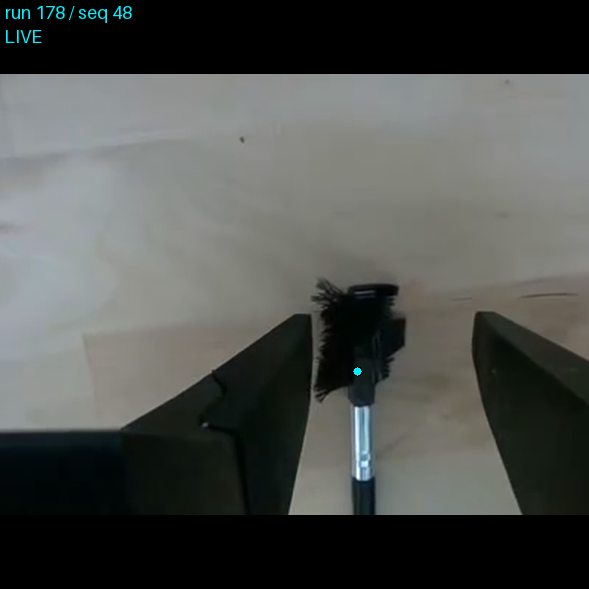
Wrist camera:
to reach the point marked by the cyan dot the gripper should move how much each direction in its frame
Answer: Left 0.4 inches, then down 0.4 inches, then forward 0.1 inches.
